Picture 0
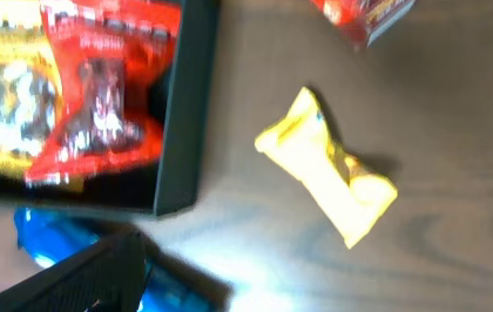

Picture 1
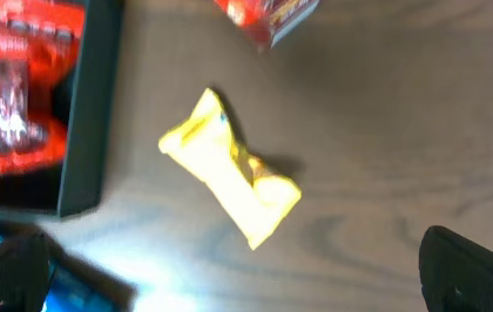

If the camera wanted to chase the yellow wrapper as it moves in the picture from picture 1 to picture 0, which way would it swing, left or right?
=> Right.
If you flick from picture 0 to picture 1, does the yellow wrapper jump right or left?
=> Left.
